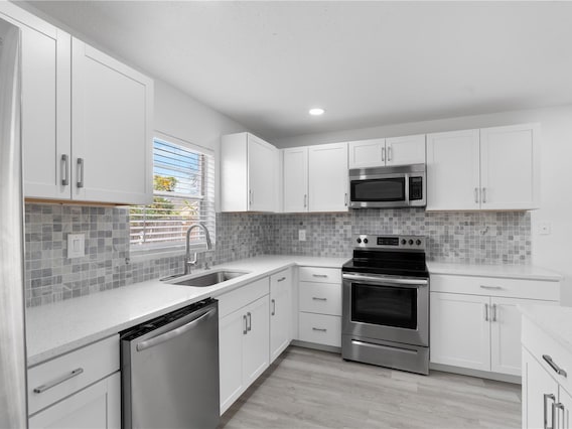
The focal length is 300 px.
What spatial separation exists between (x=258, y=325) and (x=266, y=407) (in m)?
0.55

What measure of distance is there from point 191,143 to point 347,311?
2.07 meters

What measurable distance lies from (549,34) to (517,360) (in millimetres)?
2329

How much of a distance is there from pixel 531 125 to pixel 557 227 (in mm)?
992

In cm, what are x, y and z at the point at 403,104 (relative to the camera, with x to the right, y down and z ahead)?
(108, -101, 272)

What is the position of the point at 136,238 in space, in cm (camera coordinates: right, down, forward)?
(-104, 16, 212)

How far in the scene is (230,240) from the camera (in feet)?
10.2

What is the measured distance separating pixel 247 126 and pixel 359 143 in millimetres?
1269

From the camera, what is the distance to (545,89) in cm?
238

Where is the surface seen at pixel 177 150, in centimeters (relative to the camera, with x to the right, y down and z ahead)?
(-89, -53, 250)

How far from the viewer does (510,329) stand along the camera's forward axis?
237 centimetres

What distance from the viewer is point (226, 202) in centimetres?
291

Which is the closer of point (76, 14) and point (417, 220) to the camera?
point (76, 14)

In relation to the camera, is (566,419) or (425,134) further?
(425,134)

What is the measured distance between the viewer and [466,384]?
93.8 inches

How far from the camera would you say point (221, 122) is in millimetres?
2996

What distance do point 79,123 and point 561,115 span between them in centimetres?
379

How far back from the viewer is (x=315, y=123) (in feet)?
10.8

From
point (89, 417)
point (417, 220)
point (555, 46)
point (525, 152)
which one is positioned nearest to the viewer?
point (89, 417)

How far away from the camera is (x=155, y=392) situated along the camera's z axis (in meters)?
1.38

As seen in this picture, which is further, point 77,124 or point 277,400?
point 277,400

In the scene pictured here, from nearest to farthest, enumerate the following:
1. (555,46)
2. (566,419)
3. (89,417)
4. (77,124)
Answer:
(566,419), (89,417), (77,124), (555,46)

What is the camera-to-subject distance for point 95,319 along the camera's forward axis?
51.6 inches
